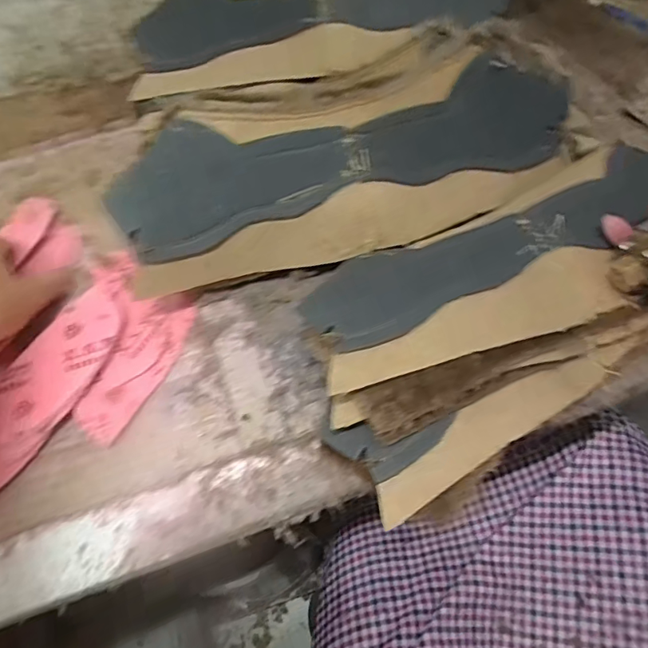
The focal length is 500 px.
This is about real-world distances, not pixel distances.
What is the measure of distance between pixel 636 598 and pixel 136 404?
43.3 centimetres

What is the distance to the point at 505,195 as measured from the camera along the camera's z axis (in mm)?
390

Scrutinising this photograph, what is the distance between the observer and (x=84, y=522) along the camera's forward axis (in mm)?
321

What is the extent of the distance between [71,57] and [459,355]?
1.521 ft

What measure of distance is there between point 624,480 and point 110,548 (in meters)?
0.43

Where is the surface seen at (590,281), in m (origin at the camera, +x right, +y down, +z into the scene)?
(0.179, -0.029, 0.337)

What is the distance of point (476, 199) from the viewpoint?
393 millimetres

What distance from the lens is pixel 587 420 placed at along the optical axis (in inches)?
19.54

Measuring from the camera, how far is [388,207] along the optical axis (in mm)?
375

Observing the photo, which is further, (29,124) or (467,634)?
(29,124)

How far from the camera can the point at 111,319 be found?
382mm

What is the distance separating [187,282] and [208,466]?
12.9cm

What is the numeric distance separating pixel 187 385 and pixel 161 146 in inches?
6.56

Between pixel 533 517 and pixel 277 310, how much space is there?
313 mm

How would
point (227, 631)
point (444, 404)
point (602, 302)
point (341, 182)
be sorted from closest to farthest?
point (444, 404), point (602, 302), point (341, 182), point (227, 631)

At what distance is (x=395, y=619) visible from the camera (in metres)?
0.46

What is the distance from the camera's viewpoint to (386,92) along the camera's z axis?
0.36 m

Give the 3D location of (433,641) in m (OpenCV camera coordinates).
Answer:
(0.092, 0.267, 0.420)

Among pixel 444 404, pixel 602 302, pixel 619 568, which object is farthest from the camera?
pixel 619 568

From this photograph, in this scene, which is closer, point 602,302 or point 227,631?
point 602,302

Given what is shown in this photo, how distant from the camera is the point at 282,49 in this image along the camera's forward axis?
1.473 ft

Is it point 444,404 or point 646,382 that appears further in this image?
point 646,382

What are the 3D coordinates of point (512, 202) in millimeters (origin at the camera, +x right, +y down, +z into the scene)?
(144, -93, 382)
